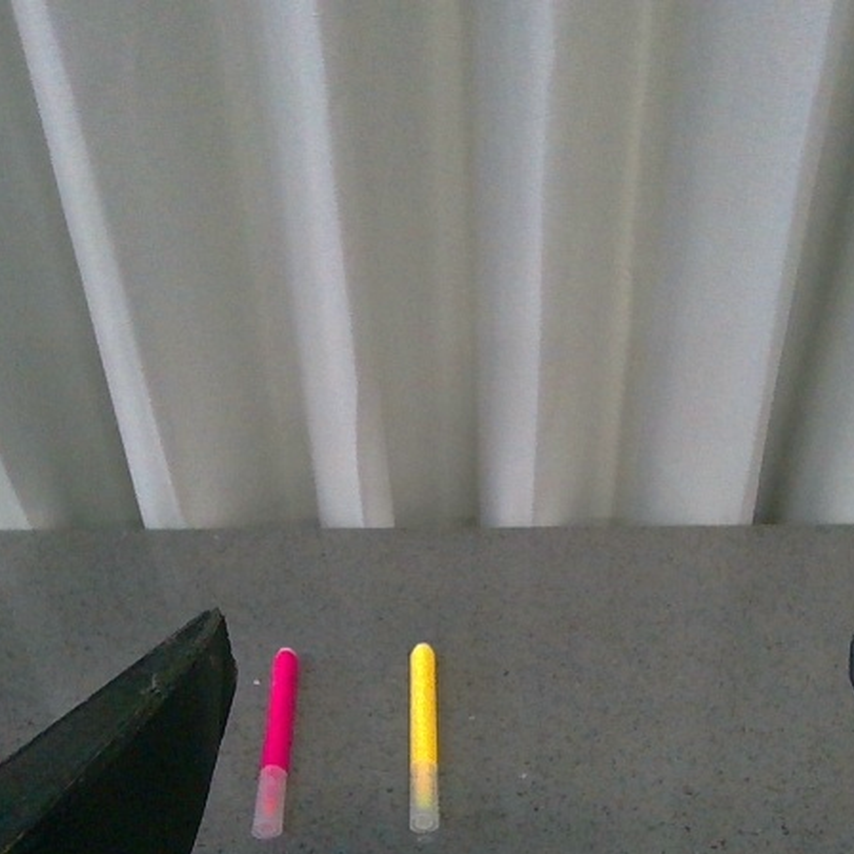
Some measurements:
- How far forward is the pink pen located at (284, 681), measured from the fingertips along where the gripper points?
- 27 cm
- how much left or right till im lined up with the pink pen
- left by 13 cm
